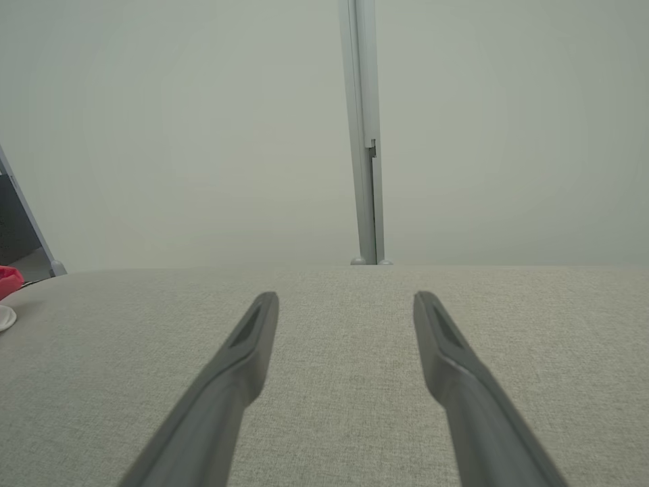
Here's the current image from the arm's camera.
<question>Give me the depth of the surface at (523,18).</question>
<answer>Along the camera's viewing axis, the surface at (523,18) is 53 cm out.</answer>
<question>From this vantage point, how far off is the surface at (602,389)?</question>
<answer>From the lens, the surface at (602,389) is about 21 cm away.</answer>
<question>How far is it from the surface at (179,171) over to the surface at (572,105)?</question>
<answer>The direct distance between the surface at (179,171) and the surface at (572,105) works out to 80 cm.</answer>
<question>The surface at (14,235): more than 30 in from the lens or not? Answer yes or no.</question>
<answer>Yes</answer>
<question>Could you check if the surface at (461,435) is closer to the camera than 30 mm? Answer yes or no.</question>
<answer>No</answer>
